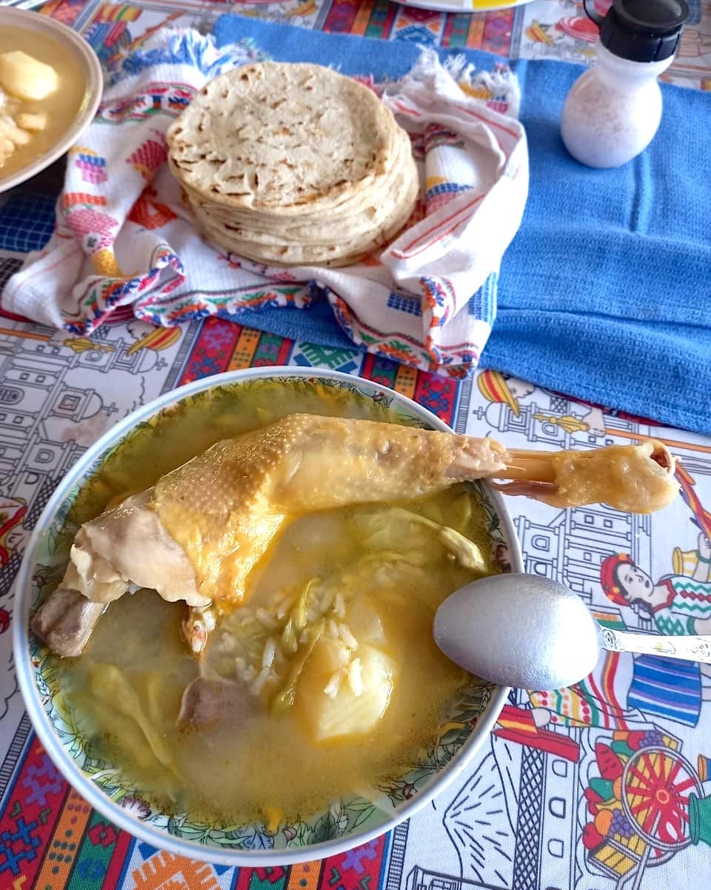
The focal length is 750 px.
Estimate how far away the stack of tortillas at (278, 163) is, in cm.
42.6
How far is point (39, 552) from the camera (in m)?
0.264
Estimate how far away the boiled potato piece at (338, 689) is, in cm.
28.1
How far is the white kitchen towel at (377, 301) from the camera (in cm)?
43.9
